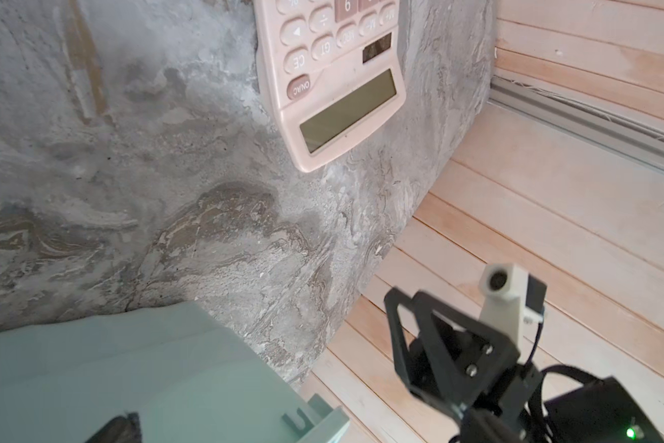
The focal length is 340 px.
Prompt: how far is the pink calculator at (328, 39) off the gripper centerline, left or right? Reply in plain English.
Response: Maybe 17 mm right.

Prompt: As viewed from the wrist camera, by how much is the pink calculator at (328, 39) above or below the gripper's line? Reply in plain English.
Response: That's 93 mm up, gripper frame.

Prompt: Distance from the jaw tips to the pink calculator at (328, 39) along the approach axis? Reply in plain English.
Response: I'd say 167 mm.

